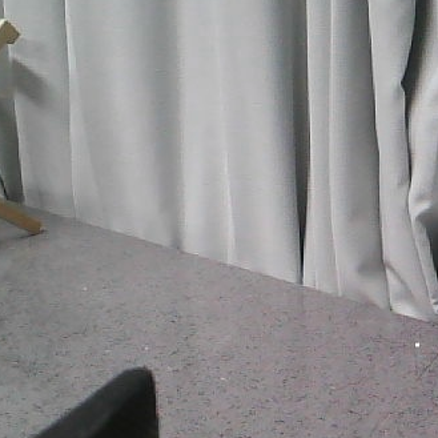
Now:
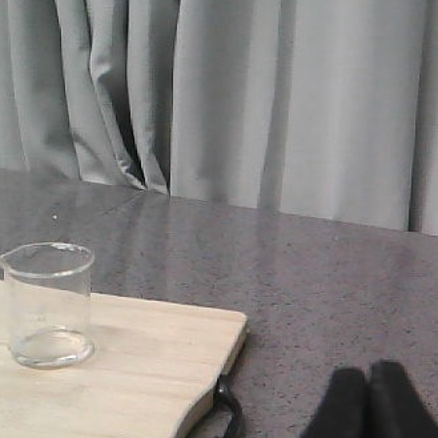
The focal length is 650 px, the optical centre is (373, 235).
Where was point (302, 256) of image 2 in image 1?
out of view
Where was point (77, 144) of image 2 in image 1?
[389, 272]
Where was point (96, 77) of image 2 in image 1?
[414, 215]
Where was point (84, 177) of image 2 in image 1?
[394, 307]
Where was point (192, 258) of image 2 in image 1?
out of view
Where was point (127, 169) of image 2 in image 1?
out of view
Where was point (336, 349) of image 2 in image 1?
out of view
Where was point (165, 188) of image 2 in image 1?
out of view
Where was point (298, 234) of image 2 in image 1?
out of view
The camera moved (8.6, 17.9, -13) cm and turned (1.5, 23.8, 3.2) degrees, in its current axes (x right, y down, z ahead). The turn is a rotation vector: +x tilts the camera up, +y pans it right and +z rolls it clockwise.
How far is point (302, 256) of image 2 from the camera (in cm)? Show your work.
In image 1: out of view, so can't triangulate
Depth ~ 66.3 cm
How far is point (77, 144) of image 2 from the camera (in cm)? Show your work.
In image 1: (389, 272)
Lens distortion: small
Corrected for the turn = (389, 272) rotated by (-1.5, -23.8, -3.2) degrees = (108, 300)
Disparity in y = 300 - 144 = 156 px
Pixels from centre = 300 - 235 = 65 px
Depth = (focal length * move down - pixels from centre * move ahead) / disparity = (650 * 17.9 - 65 * (-13)) / 156 = (11635 - (-845)) / 156 = 12480 / 156 = 80.0 cm
